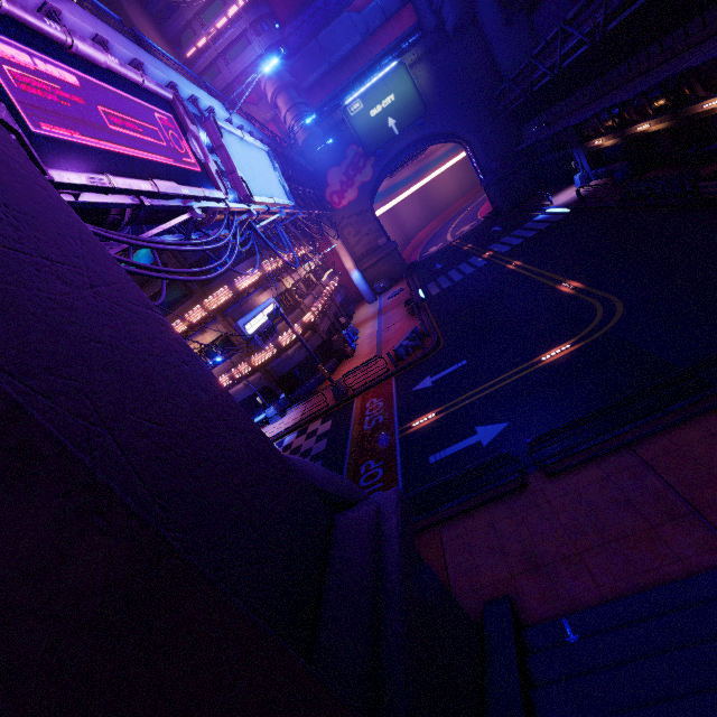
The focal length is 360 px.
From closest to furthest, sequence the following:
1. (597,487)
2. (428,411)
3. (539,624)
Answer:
1. (539,624)
2. (597,487)
3. (428,411)

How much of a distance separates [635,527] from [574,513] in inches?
44.2

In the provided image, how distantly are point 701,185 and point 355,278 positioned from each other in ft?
95.8

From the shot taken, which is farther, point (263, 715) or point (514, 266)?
point (514, 266)

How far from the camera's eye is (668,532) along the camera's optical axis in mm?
6562

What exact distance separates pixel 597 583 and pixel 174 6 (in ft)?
215

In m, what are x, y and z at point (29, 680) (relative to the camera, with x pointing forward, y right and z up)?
(1.01, -0.93, -0.91)

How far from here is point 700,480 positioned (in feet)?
22.9

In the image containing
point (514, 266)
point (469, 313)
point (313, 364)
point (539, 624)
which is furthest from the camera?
point (313, 364)

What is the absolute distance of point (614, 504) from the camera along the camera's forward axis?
296 inches

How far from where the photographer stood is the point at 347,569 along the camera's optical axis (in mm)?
4355

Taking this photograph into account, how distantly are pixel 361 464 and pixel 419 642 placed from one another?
11066 millimetres

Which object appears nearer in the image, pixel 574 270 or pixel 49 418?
pixel 49 418

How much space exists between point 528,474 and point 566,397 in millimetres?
3284

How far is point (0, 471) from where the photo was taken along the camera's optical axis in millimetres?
1188

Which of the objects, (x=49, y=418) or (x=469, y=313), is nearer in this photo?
(x=49, y=418)

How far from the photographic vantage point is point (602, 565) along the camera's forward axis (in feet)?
22.1

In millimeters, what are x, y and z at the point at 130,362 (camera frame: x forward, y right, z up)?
(3361, -2138, -37)

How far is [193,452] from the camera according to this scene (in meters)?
3.46

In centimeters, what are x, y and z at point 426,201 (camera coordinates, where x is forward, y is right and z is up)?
(6756, 1277, 2966)

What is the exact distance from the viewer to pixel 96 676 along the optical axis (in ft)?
3.72

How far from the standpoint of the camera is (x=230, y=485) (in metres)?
3.65

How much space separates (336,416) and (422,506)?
10.3 m
